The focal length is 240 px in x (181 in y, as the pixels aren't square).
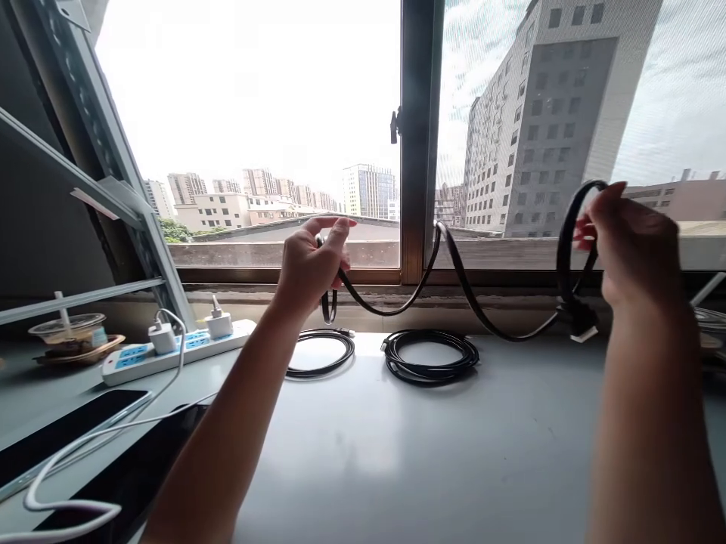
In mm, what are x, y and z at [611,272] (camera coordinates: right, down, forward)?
(183, 0, 162)

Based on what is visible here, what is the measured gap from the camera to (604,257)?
0.542ft

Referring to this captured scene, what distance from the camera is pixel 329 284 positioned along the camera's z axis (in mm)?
196

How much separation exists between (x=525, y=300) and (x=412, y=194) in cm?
39.5

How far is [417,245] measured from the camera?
50.3 centimetres

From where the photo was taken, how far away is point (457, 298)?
0.519 meters

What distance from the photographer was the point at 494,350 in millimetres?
411

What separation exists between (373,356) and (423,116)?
573 millimetres

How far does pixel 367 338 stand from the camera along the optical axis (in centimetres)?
50.0

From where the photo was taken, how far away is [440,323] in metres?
0.526

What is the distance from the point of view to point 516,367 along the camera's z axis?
1.236 ft

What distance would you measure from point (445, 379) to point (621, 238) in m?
0.331

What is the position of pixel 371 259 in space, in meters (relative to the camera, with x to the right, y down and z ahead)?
(0.022, -0.040, 0.591)

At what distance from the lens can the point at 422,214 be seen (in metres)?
0.481

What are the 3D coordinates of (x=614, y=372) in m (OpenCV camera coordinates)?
(0.185, 0.098, 0.162)
